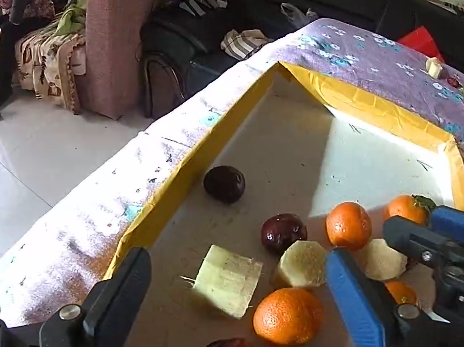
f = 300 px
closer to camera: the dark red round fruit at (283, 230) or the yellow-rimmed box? The dark red round fruit
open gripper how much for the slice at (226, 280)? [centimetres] 3.0 cm
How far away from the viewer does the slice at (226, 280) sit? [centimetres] 14.4 cm
